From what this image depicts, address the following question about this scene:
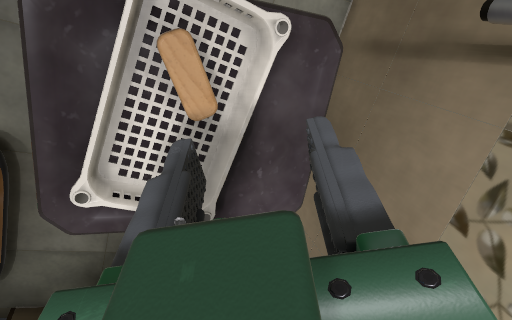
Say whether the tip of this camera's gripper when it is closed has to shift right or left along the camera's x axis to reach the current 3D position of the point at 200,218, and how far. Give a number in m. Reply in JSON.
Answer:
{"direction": "left", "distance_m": 0.023}

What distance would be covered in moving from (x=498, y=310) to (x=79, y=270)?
1.022 meters

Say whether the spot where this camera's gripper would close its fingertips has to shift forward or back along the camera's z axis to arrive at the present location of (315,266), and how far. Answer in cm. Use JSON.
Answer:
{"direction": "back", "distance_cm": 8.8}

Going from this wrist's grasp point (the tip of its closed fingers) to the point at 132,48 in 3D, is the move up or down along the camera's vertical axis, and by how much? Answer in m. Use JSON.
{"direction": "up", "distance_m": 0.112}

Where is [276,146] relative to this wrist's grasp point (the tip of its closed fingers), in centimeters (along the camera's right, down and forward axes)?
(3.0, -1.5, 28.0)

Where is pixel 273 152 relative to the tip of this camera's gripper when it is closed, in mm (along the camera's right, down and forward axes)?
(26, -6, 282)

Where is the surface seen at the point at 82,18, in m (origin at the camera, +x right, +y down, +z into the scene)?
(-0.169, -0.138, 0.305)

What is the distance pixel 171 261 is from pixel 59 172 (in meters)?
0.371

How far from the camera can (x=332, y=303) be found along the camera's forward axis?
0.206 feet

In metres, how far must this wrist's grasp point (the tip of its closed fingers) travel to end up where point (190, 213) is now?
0.046

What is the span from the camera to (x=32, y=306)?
94.6 cm

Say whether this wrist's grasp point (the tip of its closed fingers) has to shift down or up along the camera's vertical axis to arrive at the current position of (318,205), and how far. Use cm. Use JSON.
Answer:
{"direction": "down", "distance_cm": 2.3}

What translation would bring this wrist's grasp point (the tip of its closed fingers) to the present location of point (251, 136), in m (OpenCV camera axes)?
(-0.005, -0.027, 0.260)

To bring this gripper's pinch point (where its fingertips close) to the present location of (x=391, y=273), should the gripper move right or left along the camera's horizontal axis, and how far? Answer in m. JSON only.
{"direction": "right", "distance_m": 0.030}

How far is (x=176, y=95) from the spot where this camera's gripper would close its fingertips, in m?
0.236

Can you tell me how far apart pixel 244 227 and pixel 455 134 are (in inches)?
24.47

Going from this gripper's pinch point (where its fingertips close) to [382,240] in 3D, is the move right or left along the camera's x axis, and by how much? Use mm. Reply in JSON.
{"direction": "right", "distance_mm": 35}

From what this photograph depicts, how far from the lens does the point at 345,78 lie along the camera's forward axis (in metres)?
0.861

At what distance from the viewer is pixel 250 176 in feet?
1.457

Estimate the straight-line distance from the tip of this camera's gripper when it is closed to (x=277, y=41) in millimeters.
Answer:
221
